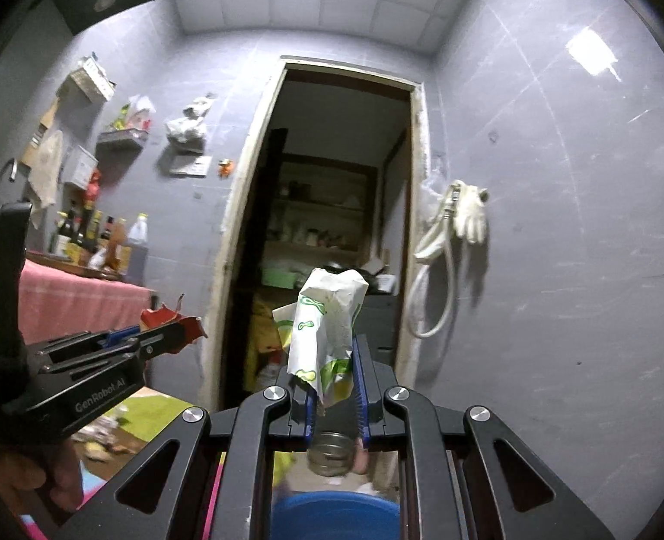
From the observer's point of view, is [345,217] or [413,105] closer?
[413,105]

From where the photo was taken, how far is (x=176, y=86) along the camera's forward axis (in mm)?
930

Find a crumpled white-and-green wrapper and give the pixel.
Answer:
[325,326]

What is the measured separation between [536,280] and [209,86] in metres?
1.478

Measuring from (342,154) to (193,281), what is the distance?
1835mm

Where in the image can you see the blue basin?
[334, 522]

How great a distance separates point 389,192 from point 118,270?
1.898m

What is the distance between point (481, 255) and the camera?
75.1 centimetres

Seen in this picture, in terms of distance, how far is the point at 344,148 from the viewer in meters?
2.128

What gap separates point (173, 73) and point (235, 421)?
5.343 feet

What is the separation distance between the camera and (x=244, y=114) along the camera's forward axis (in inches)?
37.50

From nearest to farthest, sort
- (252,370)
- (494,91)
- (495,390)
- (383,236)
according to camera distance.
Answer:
(495,390) < (494,91) < (252,370) < (383,236)

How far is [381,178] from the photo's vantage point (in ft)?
7.412

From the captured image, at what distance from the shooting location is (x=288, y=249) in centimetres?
218.7

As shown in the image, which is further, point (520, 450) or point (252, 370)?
point (252, 370)

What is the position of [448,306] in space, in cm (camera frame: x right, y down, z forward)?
(39.5, 12.4, 83.2)

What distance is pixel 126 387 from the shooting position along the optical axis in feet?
0.279

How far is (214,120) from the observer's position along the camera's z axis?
93.0 cm

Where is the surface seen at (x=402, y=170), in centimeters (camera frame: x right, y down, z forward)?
(49.8, -70.4, 173.9)
